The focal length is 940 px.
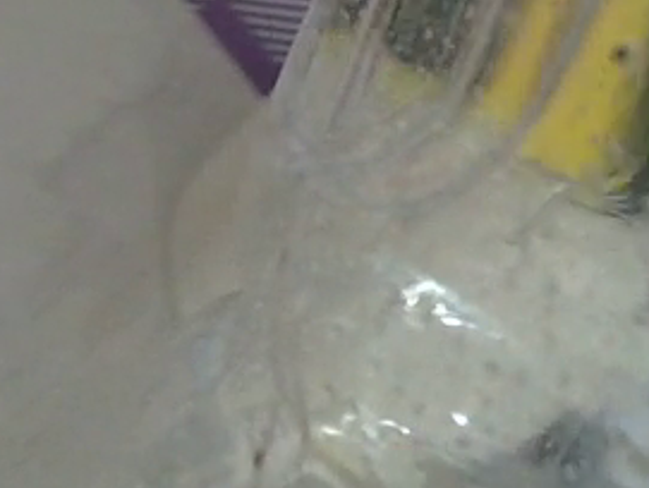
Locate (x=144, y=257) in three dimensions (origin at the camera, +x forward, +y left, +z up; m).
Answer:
(0.484, 0.091, -0.006)

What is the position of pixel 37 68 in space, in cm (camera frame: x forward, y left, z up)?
(49.9, 15.1, 9.3)

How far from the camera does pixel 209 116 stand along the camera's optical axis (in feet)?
1.917

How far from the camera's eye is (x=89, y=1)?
0.559 metres

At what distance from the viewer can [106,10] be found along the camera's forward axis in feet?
1.854

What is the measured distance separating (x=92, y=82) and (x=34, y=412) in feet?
0.670

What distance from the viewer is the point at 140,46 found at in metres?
0.571

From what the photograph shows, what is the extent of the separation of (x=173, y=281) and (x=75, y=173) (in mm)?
73

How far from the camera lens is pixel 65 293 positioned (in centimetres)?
43.8

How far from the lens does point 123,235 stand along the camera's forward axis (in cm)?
48.1

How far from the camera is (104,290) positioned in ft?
1.490

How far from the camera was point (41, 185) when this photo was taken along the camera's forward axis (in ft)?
1.510

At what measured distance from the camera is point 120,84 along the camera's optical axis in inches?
21.24

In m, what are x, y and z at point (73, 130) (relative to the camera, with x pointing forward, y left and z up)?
(0.494, 0.130, 0.060)
